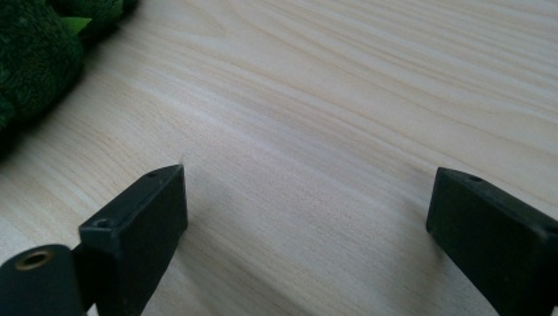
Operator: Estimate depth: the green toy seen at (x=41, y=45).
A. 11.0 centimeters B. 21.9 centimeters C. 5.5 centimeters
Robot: A
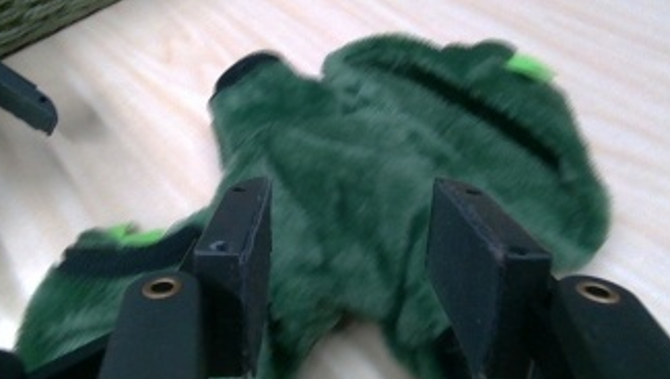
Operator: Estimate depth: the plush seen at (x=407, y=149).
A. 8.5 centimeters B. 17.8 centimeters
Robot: B
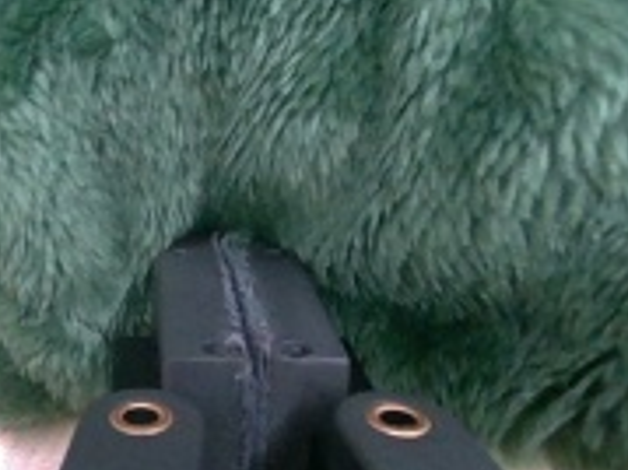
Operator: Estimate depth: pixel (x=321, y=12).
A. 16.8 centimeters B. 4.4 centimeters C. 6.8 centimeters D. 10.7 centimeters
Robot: D
